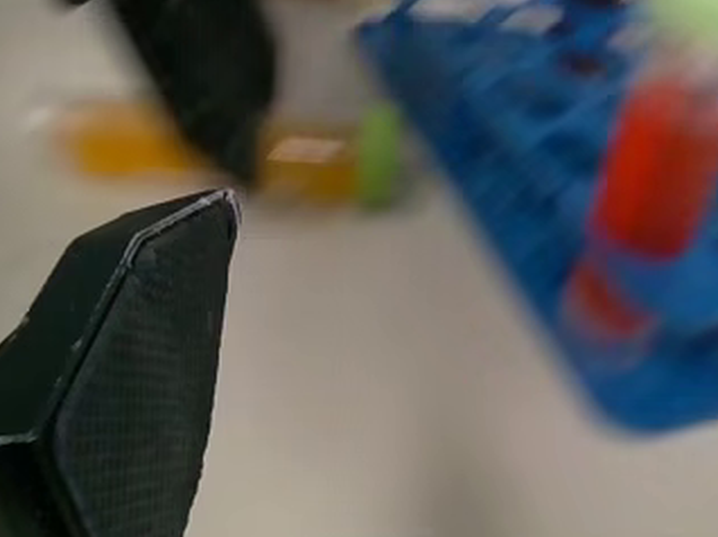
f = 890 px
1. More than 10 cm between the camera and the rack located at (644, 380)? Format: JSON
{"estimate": true}
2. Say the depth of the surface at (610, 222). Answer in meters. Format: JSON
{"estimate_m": 0.229}
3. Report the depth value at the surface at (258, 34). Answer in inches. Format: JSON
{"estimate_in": 10.7}
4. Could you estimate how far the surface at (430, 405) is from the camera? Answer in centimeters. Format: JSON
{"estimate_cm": 23.7}
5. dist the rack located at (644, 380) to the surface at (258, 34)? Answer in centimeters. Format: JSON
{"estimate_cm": 15.3}
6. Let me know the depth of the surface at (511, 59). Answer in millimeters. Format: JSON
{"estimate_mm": 316}
